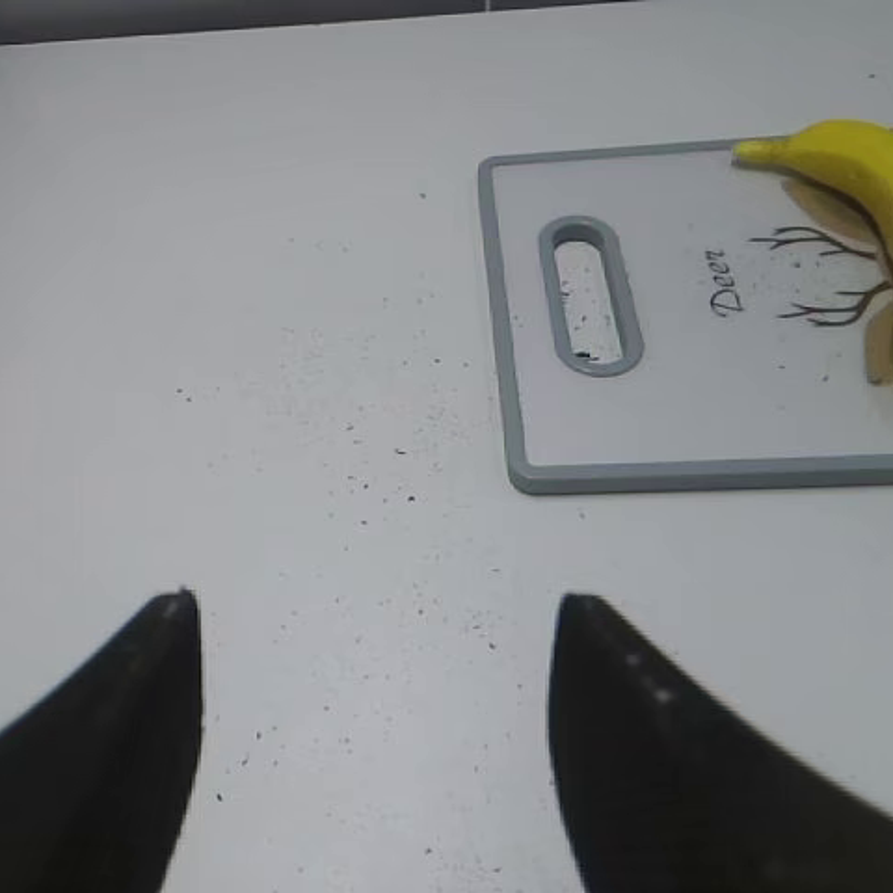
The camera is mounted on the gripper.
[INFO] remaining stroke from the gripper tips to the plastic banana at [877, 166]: 35.8 cm.
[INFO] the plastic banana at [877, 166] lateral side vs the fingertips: Right.
